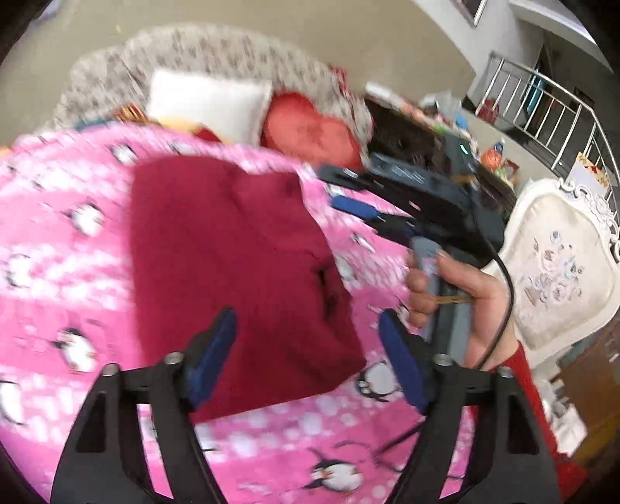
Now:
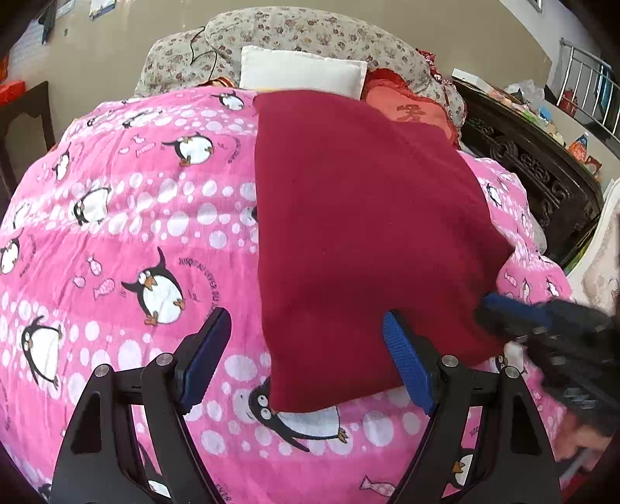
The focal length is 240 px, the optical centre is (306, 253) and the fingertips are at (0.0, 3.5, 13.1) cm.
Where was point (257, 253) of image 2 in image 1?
[138, 312]
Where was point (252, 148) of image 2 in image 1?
[129, 218]
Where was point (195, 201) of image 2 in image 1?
[90, 269]
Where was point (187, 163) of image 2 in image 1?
[81, 233]
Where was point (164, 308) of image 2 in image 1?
[80, 360]
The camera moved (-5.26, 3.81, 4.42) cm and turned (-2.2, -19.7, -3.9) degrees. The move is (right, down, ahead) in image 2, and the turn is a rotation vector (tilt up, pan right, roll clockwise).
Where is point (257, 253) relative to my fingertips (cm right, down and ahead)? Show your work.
Same point in image 1: (138, 312)
Lens distortion: too large to triangulate
Depth ≈ 17.5 cm
Right of the camera = (x - centre x) × depth / focal length = (257 - 306) × 17.5 / 240 = -3.6 cm
Down from the camera = (y - centre y) × depth / focal length = (253 - 253) × 17.5 / 240 = 0.0 cm
From the fingertips = (right, down, depth) - fingertips = (-3.6, 0.0, 17.5) - (0.0, 3.5, 13.1) = (-3.6, -3.5, 4.4) cm
Between the fingers? no
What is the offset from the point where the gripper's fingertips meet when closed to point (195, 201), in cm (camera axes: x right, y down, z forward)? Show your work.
Same point in image 1: (90, 269)
Lens distortion: too large to triangulate
Depth ≈ 17.5 cm
Right of the camera ≈ -8.9 cm
Down from the camera ≈ -4.2 cm
From the fingertips = (right, down, depth) - fingertips = (-8.9, -4.2, 17.5) - (0.0, 3.5, 13.1) = (-8.9, -7.7, 4.4) cm
Between the fingers? no
